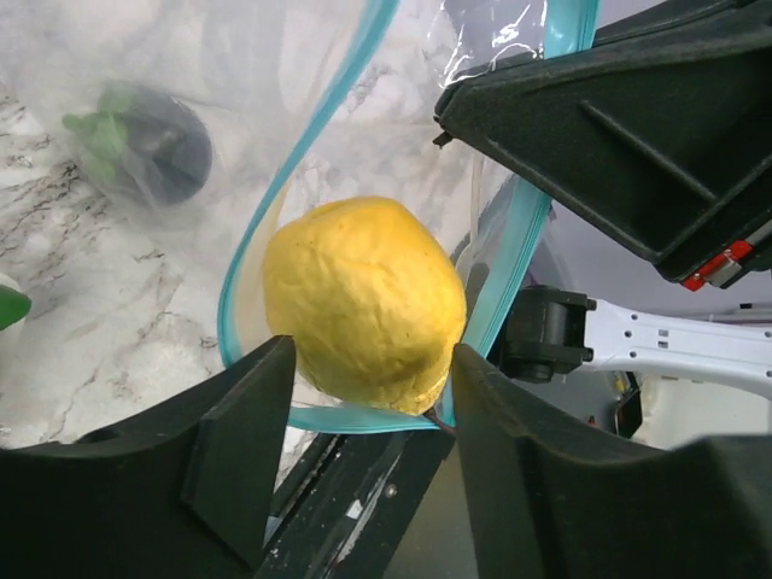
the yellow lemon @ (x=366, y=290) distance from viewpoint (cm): 14
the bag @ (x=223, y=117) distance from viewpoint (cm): 35
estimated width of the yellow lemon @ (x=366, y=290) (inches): 3
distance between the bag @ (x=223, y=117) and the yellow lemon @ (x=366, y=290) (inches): 11
